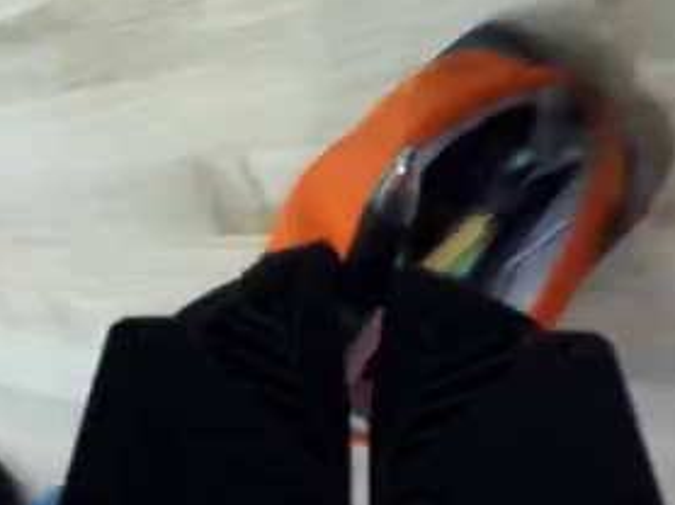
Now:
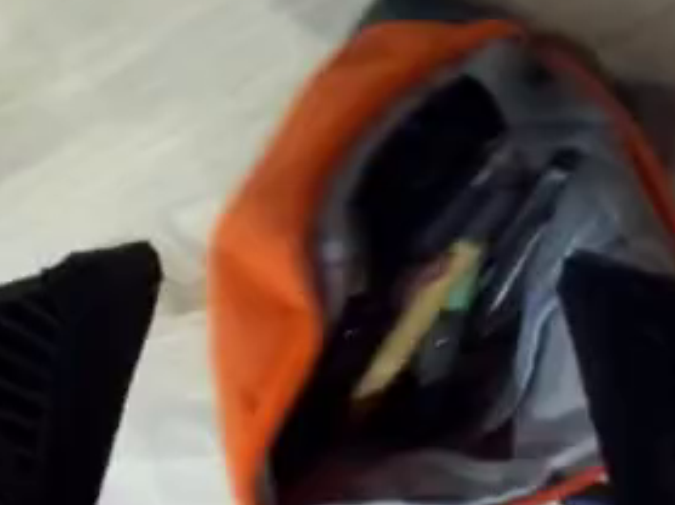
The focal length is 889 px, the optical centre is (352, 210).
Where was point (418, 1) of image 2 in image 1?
[502, 40]
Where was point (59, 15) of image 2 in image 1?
out of view
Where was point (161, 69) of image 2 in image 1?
[285, 33]
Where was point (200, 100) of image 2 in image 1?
[306, 66]
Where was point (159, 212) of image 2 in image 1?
[235, 145]
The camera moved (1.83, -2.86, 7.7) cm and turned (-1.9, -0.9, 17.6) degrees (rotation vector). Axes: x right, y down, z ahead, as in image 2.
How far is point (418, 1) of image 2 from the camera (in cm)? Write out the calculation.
Same point in image 1: (502, 40)
Lens distortion: small
With the camera's turn undone = (502, 40) rotated by (1.9, 0.9, -17.6) degrees = (454, -31)
Disparity in x = 454 - 418 = 36 px
Pixels from centre = 454 - 352 = 102 px
Depth = (focal length × move right - pixels from centre × move ahead) / disparity = (889 × 1.83 - 102 × 7.7) / 36 = (1626.87 - 785.4) / 36 = 841.47 / 36 = 23.4 cm
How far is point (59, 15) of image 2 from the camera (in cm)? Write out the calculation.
Same point in image 1: out of view, so can't triangulate
Depth by eye ≈ 30.4 cm
